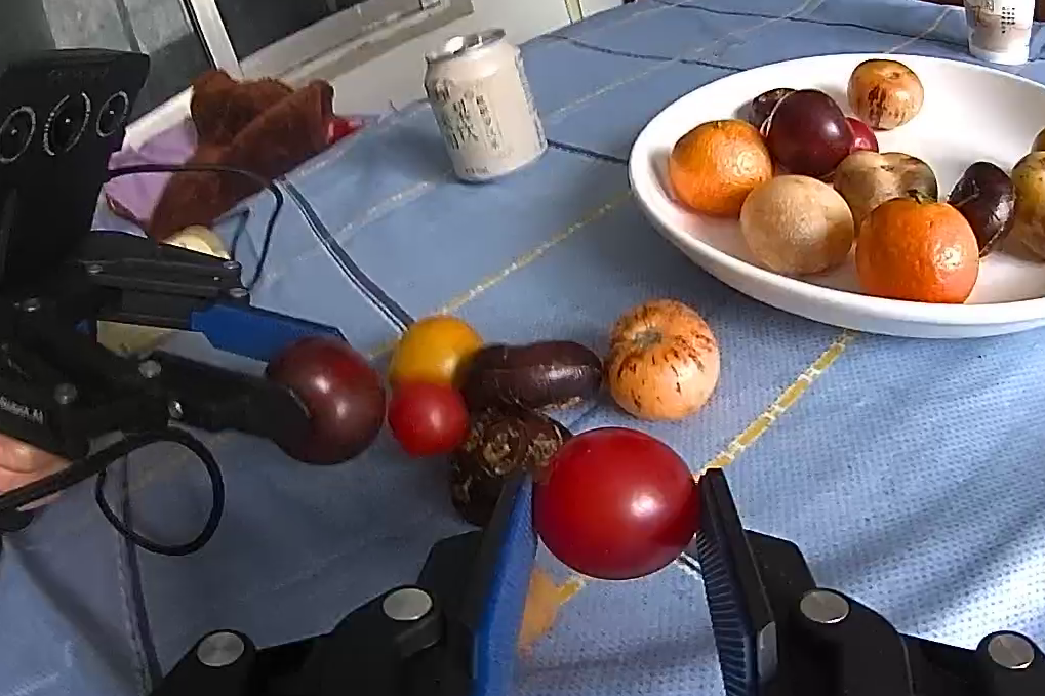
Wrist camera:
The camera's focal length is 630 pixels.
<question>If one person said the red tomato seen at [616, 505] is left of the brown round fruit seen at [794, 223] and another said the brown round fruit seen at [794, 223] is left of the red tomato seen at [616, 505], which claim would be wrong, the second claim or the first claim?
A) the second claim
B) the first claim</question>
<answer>A</answer>
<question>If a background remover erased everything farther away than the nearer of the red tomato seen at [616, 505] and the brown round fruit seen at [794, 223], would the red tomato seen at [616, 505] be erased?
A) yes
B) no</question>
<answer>B</answer>
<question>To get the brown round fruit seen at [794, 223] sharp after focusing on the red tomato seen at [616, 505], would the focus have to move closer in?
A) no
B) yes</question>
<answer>A</answer>
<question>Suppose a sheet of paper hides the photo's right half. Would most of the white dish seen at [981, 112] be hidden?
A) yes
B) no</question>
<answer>A</answer>
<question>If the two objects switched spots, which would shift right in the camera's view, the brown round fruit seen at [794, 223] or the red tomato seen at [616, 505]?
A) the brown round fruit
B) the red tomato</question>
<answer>B</answer>
